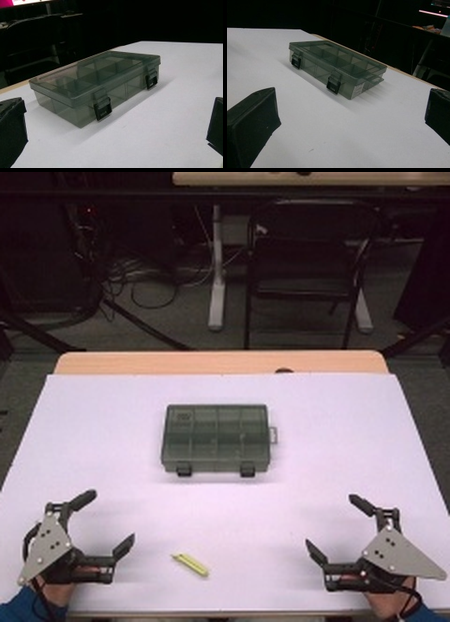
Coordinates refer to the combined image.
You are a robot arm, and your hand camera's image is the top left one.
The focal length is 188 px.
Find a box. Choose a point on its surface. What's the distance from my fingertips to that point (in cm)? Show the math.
Where the fingertips would meet: pixel (119, 116), depth ≈ 11.4 cm
Box: pixel (97, 86), depth ≈ 25.5 cm
Ahead = object depth - fingertip depth = 25.5 - 11.4 = 14.1 cm
Right of the fingertips ≈ -1.8 cm
Down from the fingertips ≈ -3.2 cm
Total distance = √(ahead² + right² + down²) = √(14.1² + (-1.8)² + (-3.2)²) = 14.6 cm
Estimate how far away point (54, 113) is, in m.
0.30
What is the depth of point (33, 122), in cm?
28.4
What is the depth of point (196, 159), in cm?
18.1
